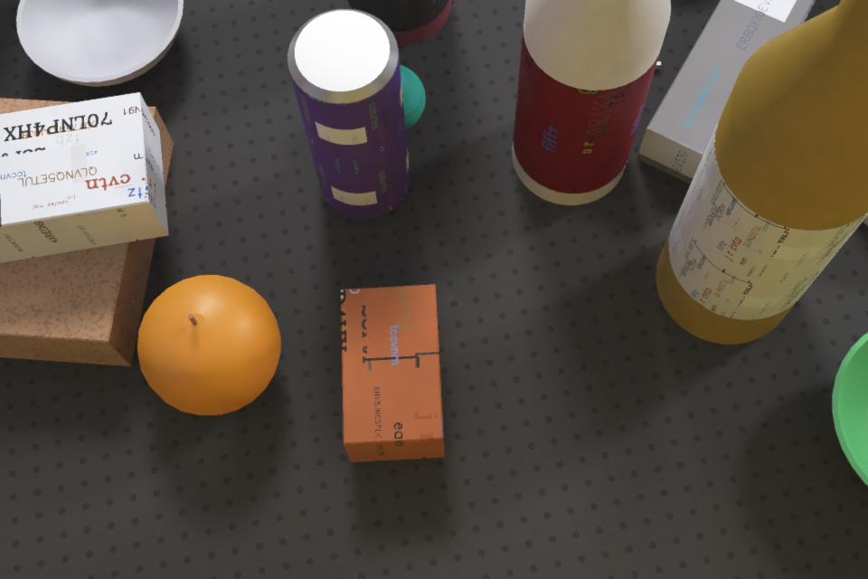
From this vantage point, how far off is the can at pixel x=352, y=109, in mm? 509
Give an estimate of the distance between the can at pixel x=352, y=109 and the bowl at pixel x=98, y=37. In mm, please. 245
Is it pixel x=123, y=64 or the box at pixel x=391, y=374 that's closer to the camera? box at pixel x=391, y=374
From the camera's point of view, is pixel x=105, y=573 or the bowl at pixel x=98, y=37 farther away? bowl at pixel x=98, y=37
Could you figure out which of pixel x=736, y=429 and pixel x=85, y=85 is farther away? pixel x=85, y=85
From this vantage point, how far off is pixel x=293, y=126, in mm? 648
